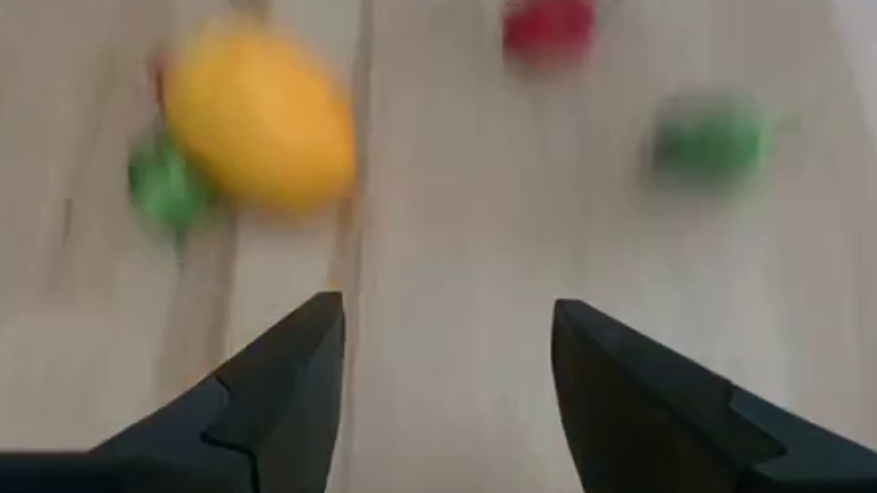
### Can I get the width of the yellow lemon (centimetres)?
I'd put it at 7.0cm.

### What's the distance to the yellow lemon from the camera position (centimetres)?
About 20.7cm.

